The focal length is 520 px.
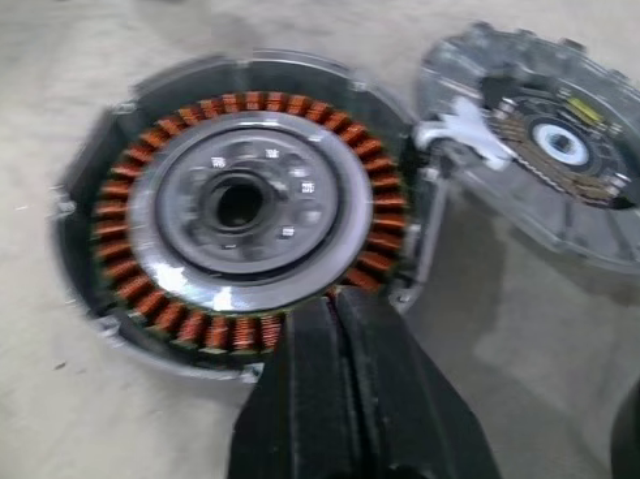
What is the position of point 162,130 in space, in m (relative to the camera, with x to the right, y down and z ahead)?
(-0.045, -0.031, 0.144)

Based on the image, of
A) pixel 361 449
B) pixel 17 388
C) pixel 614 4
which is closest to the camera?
pixel 361 449

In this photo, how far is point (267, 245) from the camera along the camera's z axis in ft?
0.398

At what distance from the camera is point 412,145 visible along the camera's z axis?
13.5 cm

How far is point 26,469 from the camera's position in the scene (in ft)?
0.382

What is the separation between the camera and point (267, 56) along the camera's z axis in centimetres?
14.9

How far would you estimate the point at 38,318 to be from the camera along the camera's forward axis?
0.136 m

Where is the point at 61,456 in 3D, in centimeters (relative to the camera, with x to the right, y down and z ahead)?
(-6.3, 5.3, 11.8)

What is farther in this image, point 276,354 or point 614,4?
point 614,4

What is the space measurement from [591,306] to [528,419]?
38 millimetres

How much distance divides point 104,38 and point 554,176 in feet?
0.542

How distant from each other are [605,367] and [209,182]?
4.39 inches

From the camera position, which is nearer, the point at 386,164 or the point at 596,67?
the point at 386,164

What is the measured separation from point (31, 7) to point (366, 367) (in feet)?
0.697

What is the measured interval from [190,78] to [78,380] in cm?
8.8

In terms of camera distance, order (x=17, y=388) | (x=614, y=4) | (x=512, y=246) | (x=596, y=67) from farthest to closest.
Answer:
1. (x=614, y=4)
2. (x=596, y=67)
3. (x=512, y=246)
4. (x=17, y=388)

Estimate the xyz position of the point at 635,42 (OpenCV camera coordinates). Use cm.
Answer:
(11.4, -7.1, 19.5)

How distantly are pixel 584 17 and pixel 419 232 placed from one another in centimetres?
13.6

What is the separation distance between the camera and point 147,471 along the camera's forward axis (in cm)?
11.7

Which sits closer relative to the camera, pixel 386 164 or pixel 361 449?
pixel 361 449

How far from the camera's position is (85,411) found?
124 millimetres

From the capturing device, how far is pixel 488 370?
13.2 centimetres

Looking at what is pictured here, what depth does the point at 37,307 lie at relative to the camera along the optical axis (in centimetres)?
13.8
